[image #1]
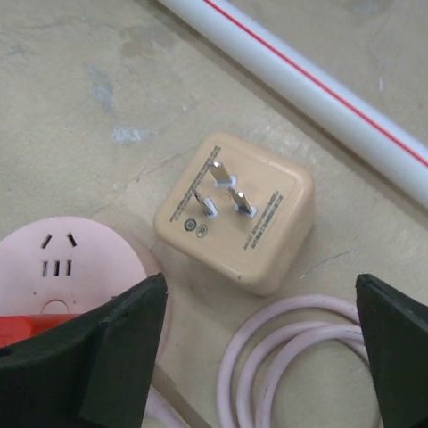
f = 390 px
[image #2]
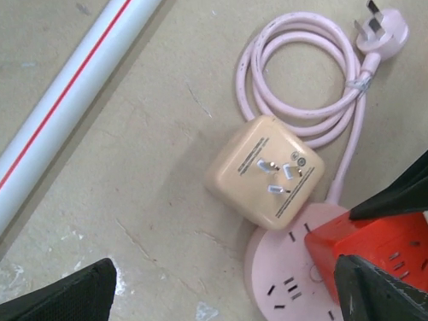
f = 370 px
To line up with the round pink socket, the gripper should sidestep right.
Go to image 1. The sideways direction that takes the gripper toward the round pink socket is left.
